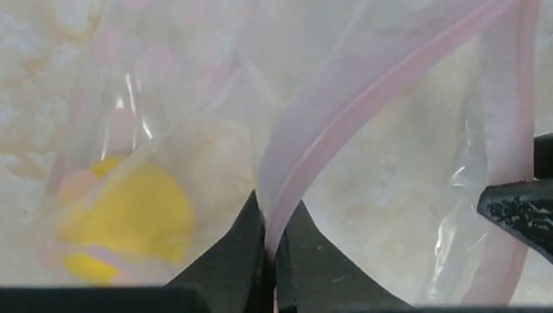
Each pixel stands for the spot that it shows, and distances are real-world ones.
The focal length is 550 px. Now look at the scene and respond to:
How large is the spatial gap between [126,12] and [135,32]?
1.7cm

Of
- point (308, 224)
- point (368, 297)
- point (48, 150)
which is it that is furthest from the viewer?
point (48, 150)

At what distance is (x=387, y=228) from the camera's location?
36.5 centimetres

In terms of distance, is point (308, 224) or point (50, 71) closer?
point (308, 224)

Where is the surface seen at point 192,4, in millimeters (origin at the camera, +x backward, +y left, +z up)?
(-381, 59, 107)

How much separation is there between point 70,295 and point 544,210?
0.598ft

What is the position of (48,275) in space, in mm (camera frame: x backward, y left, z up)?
(-378, 155, -81)

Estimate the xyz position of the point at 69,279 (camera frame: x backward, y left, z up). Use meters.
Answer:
(-0.376, 0.141, -0.083)

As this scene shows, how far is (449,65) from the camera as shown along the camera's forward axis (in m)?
0.367

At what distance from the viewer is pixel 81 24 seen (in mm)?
386

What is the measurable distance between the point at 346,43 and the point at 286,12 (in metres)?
0.047

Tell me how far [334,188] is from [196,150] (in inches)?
3.82

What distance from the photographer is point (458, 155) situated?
36.4 centimetres

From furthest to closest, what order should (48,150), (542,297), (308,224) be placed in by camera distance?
(48,150), (542,297), (308,224)

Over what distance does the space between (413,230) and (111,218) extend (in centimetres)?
20.3

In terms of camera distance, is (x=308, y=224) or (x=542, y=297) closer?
(x=308, y=224)

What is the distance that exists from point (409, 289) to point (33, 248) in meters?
0.255

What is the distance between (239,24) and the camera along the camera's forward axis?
14.89 inches

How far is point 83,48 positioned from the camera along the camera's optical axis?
0.385 metres

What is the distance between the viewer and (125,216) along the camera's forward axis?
14.73 inches

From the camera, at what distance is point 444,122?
14.40 inches

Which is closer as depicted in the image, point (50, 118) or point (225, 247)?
point (225, 247)

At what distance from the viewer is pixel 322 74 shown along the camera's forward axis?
0.372m
